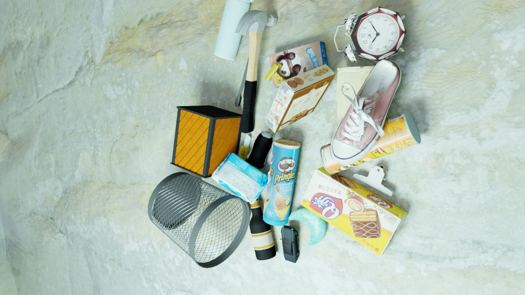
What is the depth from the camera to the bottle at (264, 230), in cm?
108.2
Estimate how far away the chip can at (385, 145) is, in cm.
86.8
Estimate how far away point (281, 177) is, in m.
0.977
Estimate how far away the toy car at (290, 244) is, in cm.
103.7
